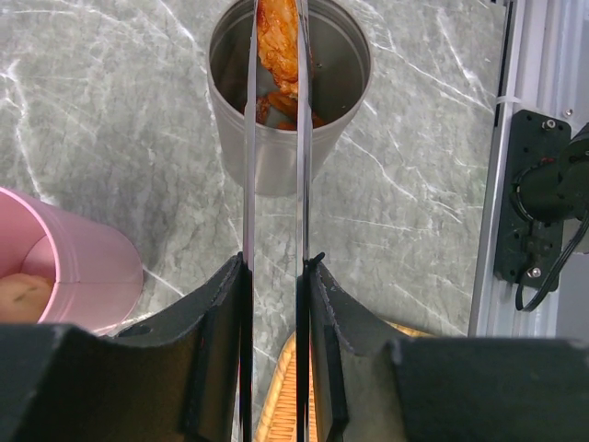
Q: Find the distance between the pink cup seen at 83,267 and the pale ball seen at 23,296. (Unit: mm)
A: The distance from the pink cup seen at 83,267 to the pale ball seen at 23,296 is 98mm.
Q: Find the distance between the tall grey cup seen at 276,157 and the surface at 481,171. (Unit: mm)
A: The distance from the tall grey cup seen at 276,157 to the surface at 481,171 is 272mm.
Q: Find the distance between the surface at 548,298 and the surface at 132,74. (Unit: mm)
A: The distance from the surface at 548,298 to the surface at 132,74 is 500mm.
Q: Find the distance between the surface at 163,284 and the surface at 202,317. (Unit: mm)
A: The distance from the surface at 163,284 to the surface at 202,317 is 274mm.
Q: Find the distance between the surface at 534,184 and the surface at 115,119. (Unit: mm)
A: The distance from the surface at 534,184 to the surface at 115,119 is 427mm.
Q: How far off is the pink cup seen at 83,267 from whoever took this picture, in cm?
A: Looking through the camera, the pink cup seen at 83,267 is about 21.0cm away.
